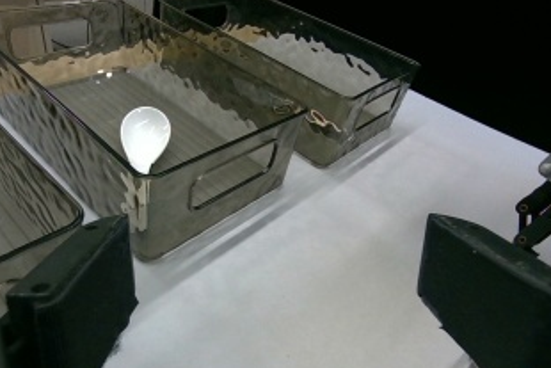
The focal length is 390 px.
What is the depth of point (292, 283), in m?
0.268
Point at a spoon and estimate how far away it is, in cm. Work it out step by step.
Location: (146, 125)
Opposite edges: (123, 121), (162, 150)
Size in pixels = sqrt((162 - 123)**2 + (150 - 121)**2) = 49 px
Real size ~ 4.4 cm
Depth = focal length * real size / size in pixels = 390 * 4.4 / 49 = 35.0 cm
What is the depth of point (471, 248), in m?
0.076
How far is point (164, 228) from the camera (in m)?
0.247
